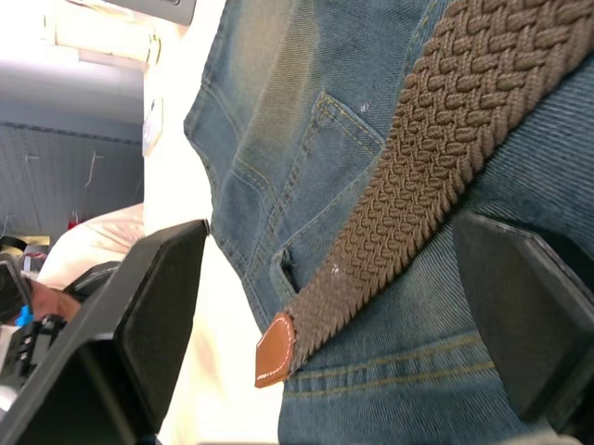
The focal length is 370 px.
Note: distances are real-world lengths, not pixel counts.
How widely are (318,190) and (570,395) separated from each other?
4.84 inches

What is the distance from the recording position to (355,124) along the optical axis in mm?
145

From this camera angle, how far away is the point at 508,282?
0.075 m

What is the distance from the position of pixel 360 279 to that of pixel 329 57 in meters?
0.104

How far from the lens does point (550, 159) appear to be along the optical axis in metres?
0.078

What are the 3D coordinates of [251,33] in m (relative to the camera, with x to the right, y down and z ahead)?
(-0.030, -0.132, 0.261)

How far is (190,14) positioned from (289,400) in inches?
18.04

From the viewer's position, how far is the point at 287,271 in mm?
194

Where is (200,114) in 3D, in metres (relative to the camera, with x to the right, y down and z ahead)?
(-0.090, -0.100, 0.356)

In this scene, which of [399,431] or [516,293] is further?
[399,431]

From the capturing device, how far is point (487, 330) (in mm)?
83

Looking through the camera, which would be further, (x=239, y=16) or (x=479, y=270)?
(x=239, y=16)

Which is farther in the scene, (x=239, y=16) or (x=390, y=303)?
(x=239, y=16)

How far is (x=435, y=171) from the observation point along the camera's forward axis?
0.324 feet

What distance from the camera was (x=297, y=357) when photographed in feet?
0.503

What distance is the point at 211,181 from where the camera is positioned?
1.085ft

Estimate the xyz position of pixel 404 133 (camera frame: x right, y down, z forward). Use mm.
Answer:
(32, -24, 105)

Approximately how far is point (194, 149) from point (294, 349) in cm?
27.5

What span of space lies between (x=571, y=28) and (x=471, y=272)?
55mm

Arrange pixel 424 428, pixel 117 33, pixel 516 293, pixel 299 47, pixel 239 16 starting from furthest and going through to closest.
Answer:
pixel 117 33 > pixel 239 16 > pixel 299 47 > pixel 424 428 > pixel 516 293

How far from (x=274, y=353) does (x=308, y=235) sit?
0.058 m

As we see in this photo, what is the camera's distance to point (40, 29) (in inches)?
25.07

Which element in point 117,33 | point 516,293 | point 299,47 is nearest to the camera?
point 516,293
